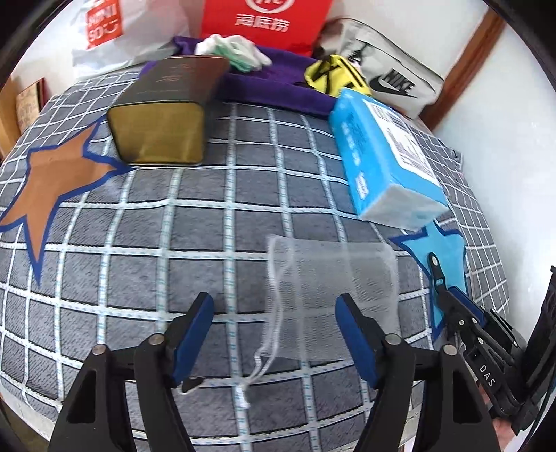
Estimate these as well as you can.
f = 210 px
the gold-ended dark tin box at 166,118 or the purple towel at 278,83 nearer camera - the gold-ended dark tin box
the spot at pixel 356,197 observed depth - 18.0 centimeters
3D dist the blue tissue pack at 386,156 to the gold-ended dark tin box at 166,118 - 16.4 centimeters
